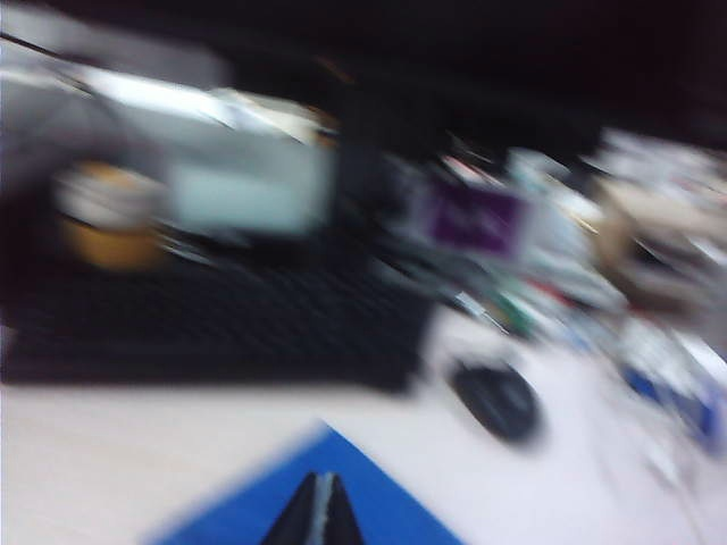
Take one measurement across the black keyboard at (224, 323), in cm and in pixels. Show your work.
True size ≈ 39.3 cm
Edge pixels: (12, 320), (423, 327)
Size in the image = √((423 - 12)² + (327 - 320)²) = 411 px
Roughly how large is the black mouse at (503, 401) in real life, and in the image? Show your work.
True size ≈ 7.8 cm
Edge pixels: (470, 368), (533, 431)
Size in the image = √((533 - 470)² + (431 - 368)²) = 89 px
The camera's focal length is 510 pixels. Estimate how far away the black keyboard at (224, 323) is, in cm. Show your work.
Depth = focal length × true size / size in the image = 510 × 39.3 / 411 = 48.8 cm
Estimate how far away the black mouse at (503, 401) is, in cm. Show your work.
Depth = focal length × true size / size in the image = 510 × 7.8 / 89 = 44.7 cm
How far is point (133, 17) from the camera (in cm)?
46.2
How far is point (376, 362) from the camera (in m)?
0.466
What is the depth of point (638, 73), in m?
0.393
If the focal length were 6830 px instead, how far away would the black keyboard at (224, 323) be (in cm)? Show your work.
Depth = focal length × true size / size in the image = 6830 × 39.3 / 411 = 653.1 cm
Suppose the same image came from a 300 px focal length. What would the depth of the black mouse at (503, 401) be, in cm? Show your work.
Depth = focal length × true size / size in the image = 300 × 7.8 / 89 = 26.3 cm
